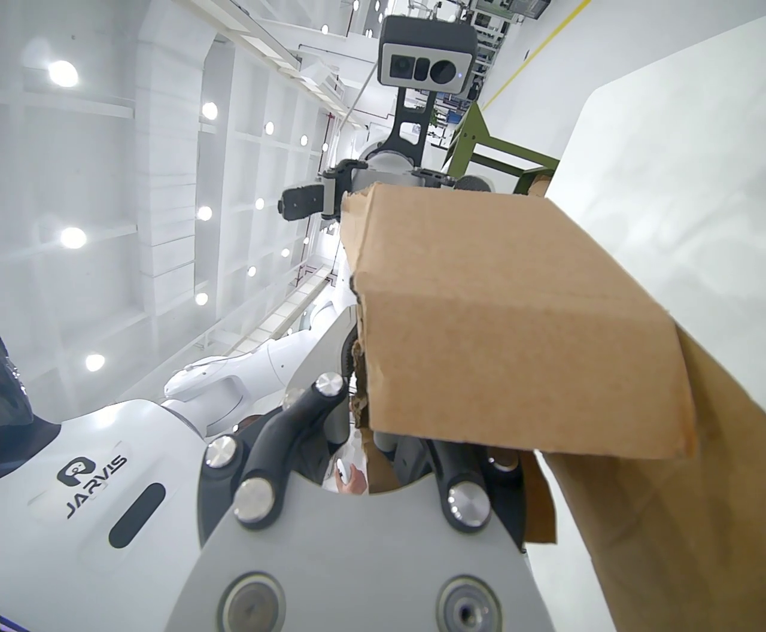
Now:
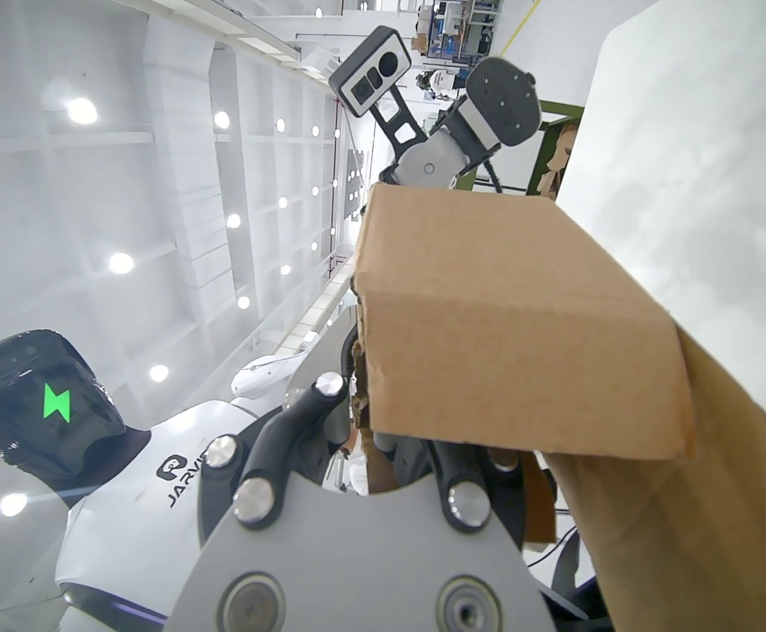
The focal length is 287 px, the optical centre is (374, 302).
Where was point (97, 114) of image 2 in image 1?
[79, 80]
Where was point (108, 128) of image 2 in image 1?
[87, 96]
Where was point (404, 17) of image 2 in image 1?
hidden
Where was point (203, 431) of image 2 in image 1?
[121, 433]
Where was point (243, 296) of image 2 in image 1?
[202, 292]
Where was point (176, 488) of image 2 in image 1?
[77, 496]
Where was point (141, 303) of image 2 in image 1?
[87, 284]
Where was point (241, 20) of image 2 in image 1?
[247, 18]
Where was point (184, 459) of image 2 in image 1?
[92, 464]
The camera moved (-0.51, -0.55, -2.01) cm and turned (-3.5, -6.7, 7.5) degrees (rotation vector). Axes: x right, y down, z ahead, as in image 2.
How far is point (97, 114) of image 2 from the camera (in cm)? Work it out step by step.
In image 1: (79, 80)
Lens distortion: too large to triangulate
Depth: about 266.5 cm
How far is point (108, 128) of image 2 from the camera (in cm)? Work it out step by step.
In image 1: (87, 96)
Lens distortion: too large to triangulate
Depth: about 279.5 cm
